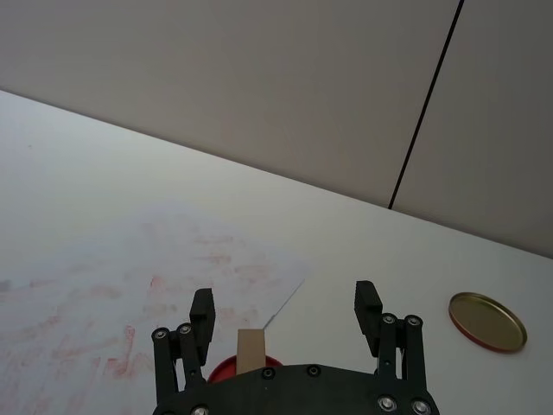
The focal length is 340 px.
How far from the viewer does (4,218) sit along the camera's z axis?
0.36 metres

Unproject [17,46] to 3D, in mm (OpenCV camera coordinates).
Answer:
(-488, -302, 631)

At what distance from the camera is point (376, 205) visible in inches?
20.35

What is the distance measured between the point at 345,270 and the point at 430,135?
227mm

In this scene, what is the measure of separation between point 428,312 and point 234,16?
0.46m

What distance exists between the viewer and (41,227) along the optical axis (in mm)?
354

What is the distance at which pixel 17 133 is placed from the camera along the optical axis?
51.1 cm

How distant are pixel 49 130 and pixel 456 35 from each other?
1.965 feet

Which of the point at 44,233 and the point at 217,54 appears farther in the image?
the point at 217,54

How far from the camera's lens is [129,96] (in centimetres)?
60.0

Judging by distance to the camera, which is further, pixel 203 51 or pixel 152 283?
pixel 203 51

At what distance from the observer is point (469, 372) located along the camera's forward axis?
293mm

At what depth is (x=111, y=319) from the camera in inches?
11.05

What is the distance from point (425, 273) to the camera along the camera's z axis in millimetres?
390

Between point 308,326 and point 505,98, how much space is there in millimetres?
361

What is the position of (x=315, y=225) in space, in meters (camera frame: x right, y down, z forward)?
(0.048, 0.023, 0.435)

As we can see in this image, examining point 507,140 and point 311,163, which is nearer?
point 507,140

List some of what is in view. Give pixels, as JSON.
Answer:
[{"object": "stamp", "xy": [251, 349]}]
